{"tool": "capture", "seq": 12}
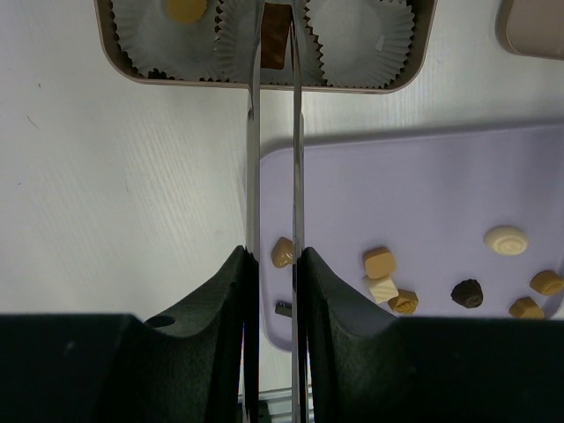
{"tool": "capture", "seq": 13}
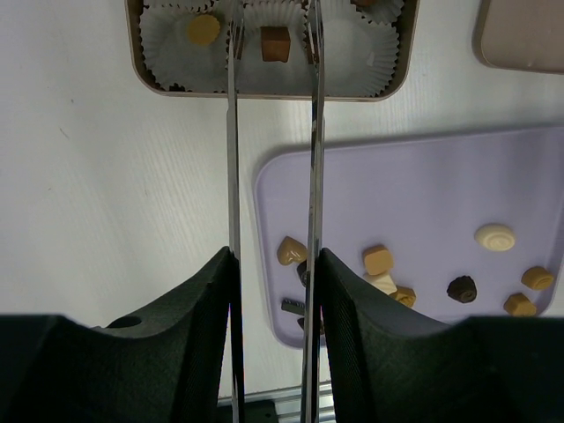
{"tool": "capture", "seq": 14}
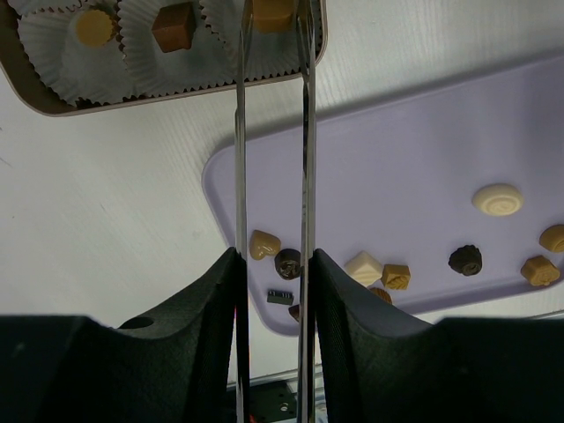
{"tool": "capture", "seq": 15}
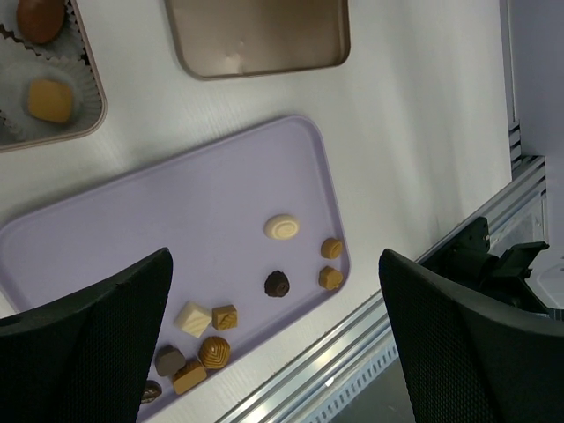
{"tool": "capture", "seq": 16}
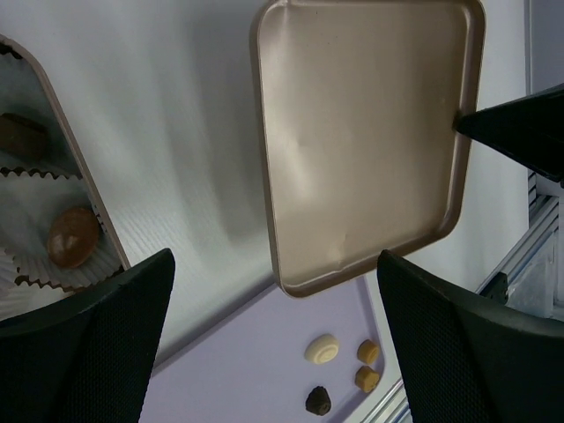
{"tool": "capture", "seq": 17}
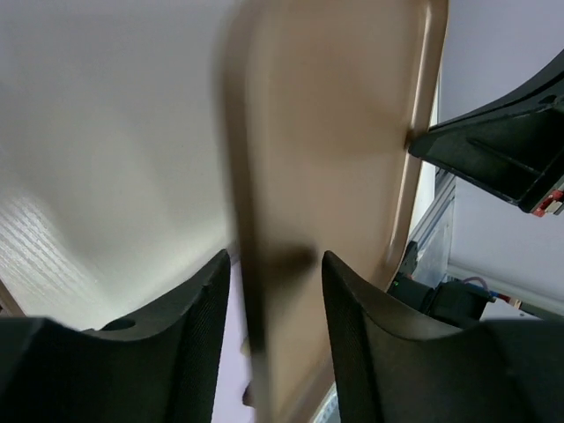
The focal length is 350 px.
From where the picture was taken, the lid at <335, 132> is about 14.5 cm away.
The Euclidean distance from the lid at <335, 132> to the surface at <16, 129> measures 14.3 cm.
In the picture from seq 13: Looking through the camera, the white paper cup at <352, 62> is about 27.7 cm away.
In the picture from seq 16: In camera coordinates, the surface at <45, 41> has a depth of 18.5 cm.
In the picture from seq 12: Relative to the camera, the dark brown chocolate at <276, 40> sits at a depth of 18.5 cm.
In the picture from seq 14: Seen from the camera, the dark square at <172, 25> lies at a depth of 20.2 cm.
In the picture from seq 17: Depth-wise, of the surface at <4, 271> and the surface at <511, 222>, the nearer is the surface at <4, 271>.
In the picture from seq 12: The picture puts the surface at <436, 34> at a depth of 24.6 cm.
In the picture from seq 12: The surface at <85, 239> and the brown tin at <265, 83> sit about 21.6 cm from each other.
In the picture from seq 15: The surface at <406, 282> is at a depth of 11.4 cm.
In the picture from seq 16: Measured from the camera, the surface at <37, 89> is 16.9 cm away.
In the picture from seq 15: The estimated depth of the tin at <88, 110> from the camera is 24.9 cm.
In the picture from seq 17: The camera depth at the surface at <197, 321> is 7.4 cm.
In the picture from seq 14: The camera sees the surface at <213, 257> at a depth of 33.3 cm.
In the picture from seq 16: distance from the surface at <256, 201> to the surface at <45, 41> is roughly 16.6 cm
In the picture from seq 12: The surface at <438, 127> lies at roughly 27.6 cm from the camera.
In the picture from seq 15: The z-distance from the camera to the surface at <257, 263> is 36.9 cm.
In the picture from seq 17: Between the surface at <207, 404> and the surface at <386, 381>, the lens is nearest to the surface at <386, 381>.
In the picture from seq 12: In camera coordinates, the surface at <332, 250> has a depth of 32.0 cm.
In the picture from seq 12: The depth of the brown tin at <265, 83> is 21.2 cm.
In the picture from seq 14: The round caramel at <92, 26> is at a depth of 21.8 cm.
